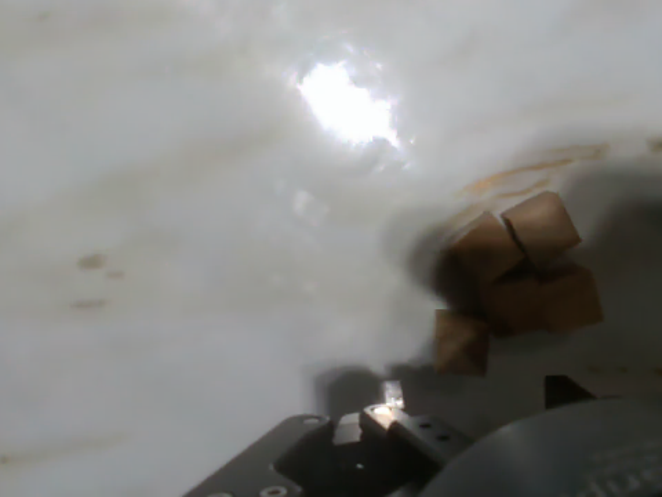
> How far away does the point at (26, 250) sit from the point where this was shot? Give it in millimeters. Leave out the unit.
259
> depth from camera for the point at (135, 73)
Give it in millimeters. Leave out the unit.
248
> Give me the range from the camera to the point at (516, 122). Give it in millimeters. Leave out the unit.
236
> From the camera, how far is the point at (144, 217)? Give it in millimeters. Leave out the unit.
254
